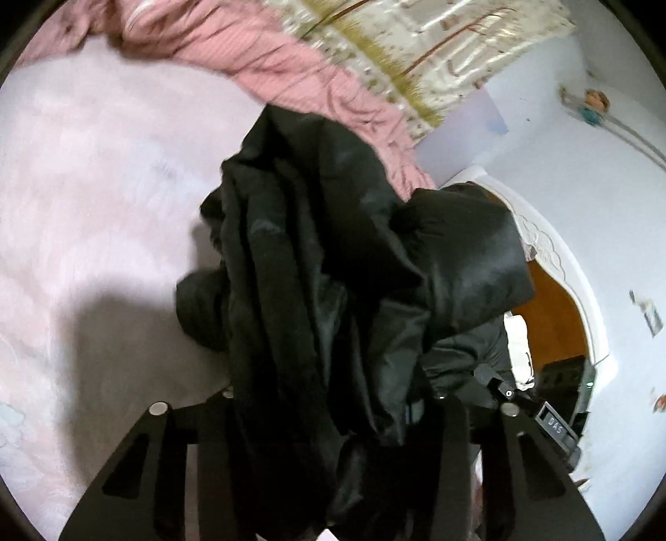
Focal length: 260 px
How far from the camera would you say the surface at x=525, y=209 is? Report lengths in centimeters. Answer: 106.3 centimeters
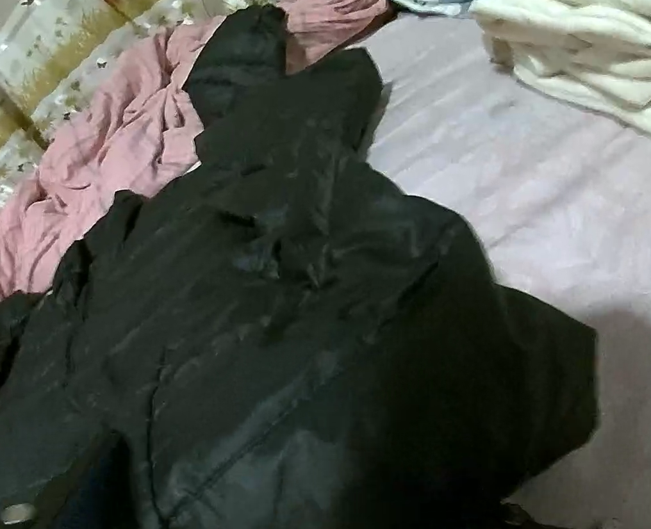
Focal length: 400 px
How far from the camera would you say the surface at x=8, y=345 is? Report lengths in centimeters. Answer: 39.7 centimeters
